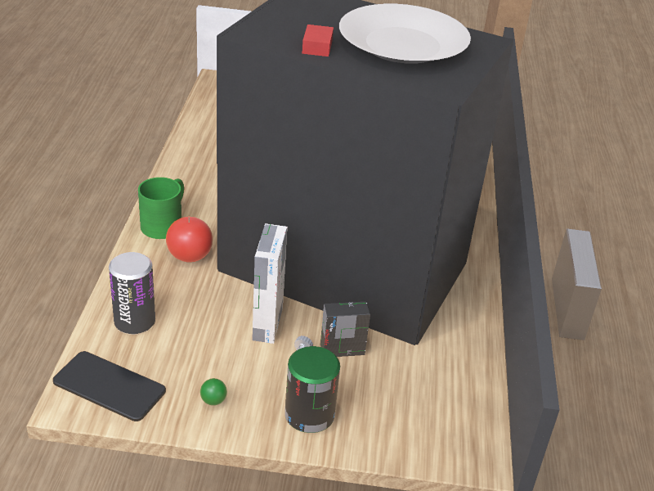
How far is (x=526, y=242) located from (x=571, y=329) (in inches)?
54.62

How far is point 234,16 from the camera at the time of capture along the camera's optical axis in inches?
82.76

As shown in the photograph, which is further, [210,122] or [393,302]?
[210,122]

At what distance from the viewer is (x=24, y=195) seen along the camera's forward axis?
3124mm

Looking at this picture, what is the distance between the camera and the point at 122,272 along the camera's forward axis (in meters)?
1.389

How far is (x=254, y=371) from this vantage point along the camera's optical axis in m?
1.413

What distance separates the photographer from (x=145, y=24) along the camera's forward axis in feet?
13.983

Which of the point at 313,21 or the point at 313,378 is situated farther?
the point at 313,21

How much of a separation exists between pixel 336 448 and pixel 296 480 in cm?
100.8

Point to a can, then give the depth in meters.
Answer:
(311,389), 1.263 meters

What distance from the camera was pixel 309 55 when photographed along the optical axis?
1305mm

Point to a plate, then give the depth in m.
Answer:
(405, 33), 1.378 m

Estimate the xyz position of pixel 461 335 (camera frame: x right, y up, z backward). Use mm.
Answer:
(223, -150, -1512)

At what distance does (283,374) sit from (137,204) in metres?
0.515

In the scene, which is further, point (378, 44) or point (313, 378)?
point (378, 44)

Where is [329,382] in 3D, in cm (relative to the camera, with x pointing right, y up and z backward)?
(0.4, -19.0, -126.6)

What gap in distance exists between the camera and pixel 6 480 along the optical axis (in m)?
2.203

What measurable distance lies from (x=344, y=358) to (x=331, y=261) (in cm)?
15.5

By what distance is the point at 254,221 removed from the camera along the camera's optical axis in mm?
1494
